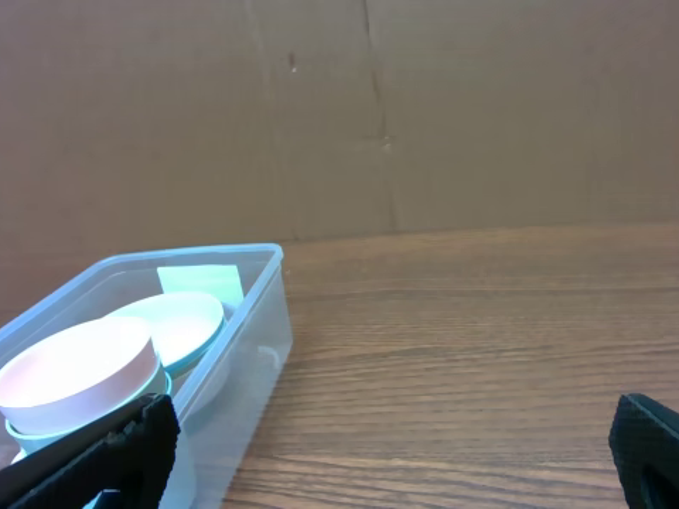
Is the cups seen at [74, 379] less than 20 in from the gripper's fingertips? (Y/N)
Y
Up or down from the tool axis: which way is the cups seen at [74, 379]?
down
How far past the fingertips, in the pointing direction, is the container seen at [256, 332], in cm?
21.7
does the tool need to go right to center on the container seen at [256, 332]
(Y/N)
N
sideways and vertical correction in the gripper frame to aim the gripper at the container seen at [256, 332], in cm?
left: 10.0, down: 12.7
